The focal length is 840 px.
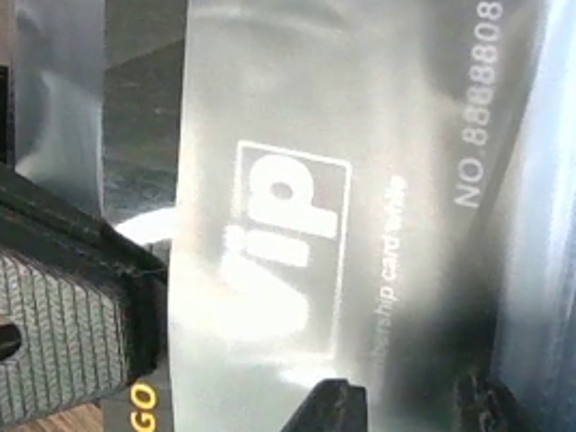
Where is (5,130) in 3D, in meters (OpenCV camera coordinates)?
(-0.054, -0.017, 0.170)

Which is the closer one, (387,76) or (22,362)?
(387,76)

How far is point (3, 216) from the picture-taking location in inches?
4.62

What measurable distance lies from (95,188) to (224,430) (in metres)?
0.048

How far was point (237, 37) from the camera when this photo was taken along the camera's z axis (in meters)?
0.103

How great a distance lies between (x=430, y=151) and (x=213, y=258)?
0.116 ft

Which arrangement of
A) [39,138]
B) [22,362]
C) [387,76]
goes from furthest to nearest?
1. [39,138]
2. [22,362]
3. [387,76]

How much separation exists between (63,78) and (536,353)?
0.323 feet

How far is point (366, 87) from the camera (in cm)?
9.2

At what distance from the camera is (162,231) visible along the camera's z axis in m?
0.118

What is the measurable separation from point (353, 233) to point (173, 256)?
1.18 inches

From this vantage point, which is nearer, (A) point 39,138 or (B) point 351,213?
(B) point 351,213

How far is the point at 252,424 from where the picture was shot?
0.375 feet

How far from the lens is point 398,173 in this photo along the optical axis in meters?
0.092

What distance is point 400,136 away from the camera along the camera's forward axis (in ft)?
0.298

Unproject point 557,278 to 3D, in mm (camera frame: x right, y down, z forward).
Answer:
(27, 6, 81)

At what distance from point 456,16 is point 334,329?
4.0 cm

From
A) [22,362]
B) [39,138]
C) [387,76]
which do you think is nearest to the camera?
[387,76]

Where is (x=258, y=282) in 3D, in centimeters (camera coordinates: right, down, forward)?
(-0.3, 0.8, 10.7)

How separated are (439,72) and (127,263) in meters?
0.053

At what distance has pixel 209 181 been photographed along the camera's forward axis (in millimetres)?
110

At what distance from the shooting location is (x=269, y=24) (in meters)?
0.099
